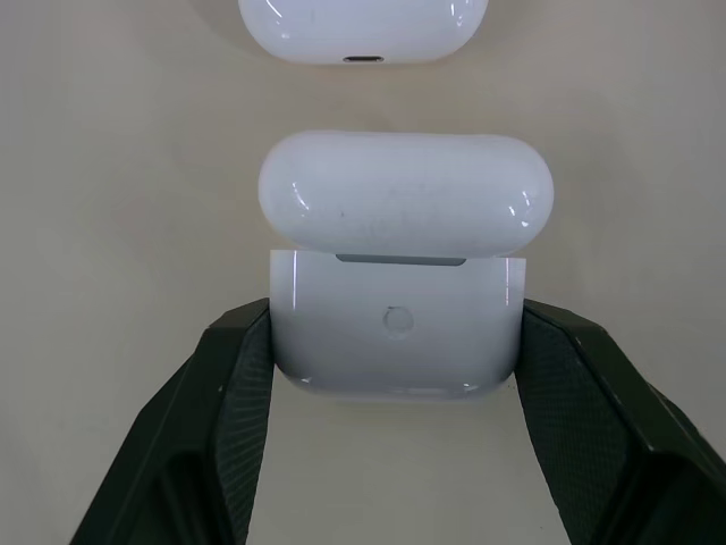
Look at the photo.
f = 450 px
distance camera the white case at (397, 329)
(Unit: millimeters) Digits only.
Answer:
86
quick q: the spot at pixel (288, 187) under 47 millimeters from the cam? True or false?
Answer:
False.
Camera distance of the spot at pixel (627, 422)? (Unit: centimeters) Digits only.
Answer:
6.0
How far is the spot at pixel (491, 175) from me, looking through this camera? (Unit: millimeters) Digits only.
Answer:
73
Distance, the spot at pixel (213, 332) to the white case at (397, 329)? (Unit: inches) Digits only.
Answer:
1.3
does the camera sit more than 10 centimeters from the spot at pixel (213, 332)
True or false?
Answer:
False.
